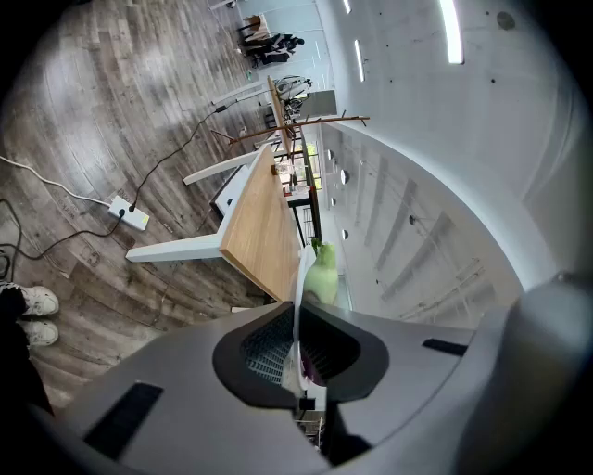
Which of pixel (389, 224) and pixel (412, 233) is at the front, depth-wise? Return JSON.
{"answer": "pixel (412, 233)"}
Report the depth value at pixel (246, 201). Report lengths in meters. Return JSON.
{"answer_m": 0.4}
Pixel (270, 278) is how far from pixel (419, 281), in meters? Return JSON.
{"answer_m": 4.1}
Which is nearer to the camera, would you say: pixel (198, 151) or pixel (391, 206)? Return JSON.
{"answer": "pixel (198, 151)"}
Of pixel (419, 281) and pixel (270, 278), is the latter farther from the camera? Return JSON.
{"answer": false}
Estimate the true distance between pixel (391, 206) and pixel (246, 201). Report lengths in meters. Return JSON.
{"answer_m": 4.8}
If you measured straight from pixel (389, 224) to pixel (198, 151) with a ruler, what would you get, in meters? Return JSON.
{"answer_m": 5.1}
